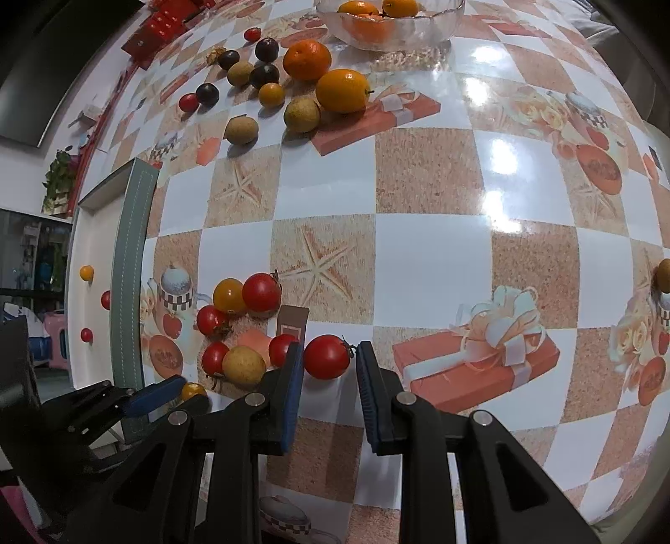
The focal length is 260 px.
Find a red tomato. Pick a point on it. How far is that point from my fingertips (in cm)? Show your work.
Where the fingertips would meet: pixel (331, 356), depth ≈ 12.9 cm
Red tomato: pixel (326, 355), depth ≈ 11.6 cm
Ahead = object depth − fingertip depth = 11.6 − 12.9 = -1.3 cm
Right of the fingertips ≈ -0.2 cm
Down from the fingertips ≈ -0.4 cm
Total distance = √(ahead² + right² + down²) = √((-1.3)² + (-0.2)² + (-0.4)²) = 1.4 cm
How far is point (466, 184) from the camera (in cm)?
12.8
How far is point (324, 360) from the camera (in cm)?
11.6
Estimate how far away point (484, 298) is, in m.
0.12
